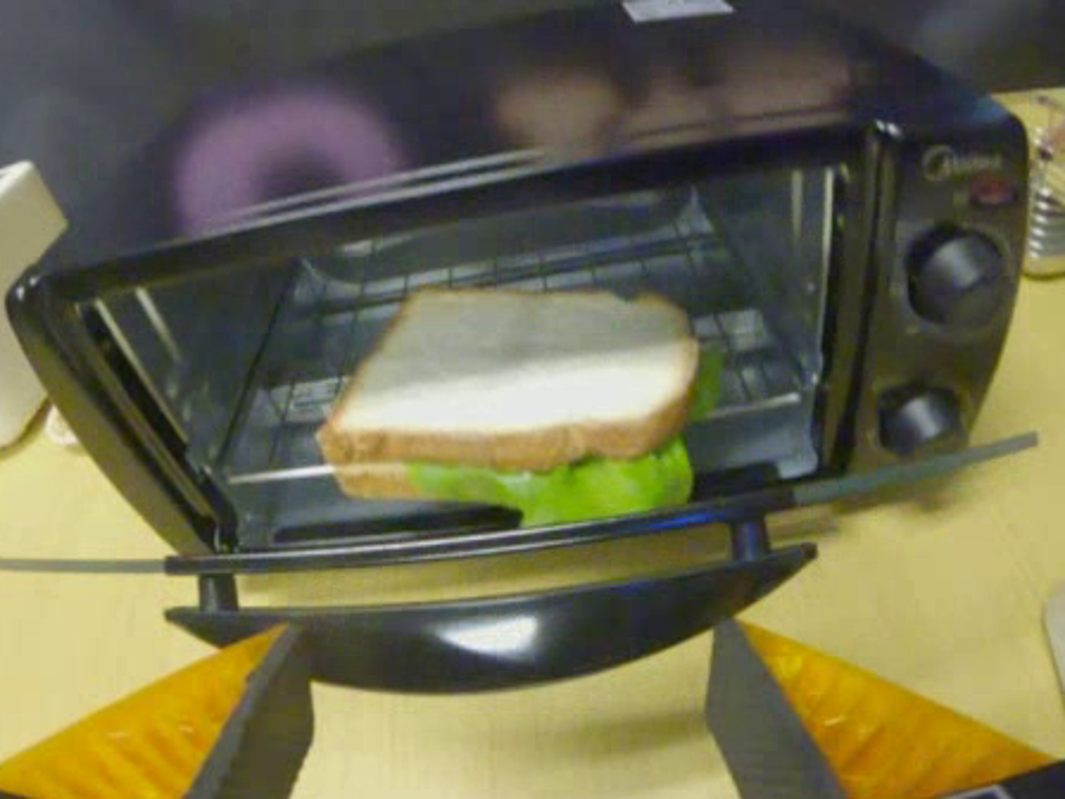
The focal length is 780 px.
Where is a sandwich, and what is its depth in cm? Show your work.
Pixel: (524, 393)
Opposite edges: (334, 404), (700, 409)
Size in the image = √((700 - 334)² + (409 - 404)²) = 366 px
Physical size ≈ 12.7 cm
Depth = focal length × physical size / size in the image = 780 × 12.7 / 366 = 27.1 cm
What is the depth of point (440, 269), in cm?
43.7
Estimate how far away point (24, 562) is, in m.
0.36
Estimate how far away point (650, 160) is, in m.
0.21
